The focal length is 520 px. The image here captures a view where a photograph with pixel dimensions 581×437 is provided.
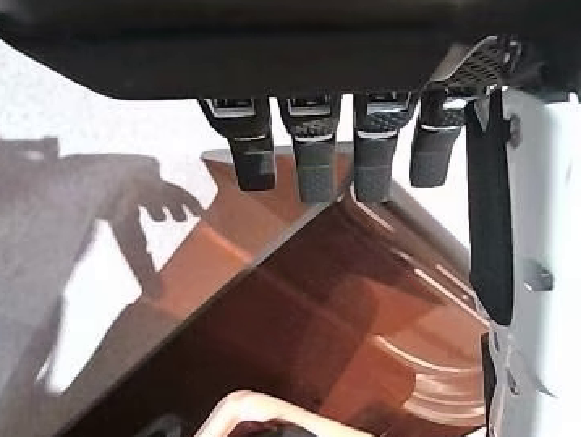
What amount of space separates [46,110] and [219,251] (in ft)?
0.707

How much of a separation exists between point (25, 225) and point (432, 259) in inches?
14.94

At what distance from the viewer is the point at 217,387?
36.1 centimetres

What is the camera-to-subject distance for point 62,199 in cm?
52.2

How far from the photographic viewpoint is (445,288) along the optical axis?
0.342 m

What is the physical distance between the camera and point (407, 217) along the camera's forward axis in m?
0.307

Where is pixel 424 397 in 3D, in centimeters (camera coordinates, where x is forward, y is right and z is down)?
(48.5, 12.9, 17.1)

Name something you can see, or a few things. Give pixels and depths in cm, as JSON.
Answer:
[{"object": "lid", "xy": [296, 322], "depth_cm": 35.2}]

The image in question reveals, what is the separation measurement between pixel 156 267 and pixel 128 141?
0.132m

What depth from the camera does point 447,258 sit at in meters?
0.324

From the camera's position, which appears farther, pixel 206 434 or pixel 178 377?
pixel 178 377

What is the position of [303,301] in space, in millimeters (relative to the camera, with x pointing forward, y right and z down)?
(342, 9, 55)

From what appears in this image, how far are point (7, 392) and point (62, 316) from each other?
7.8cm

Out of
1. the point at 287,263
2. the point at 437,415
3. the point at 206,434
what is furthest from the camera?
the point at 437,415

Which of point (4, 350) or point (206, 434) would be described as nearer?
point (206, 434)

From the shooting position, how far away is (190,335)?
13.49 inches

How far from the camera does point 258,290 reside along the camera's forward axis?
1.075 ft

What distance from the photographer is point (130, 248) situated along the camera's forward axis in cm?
55.1
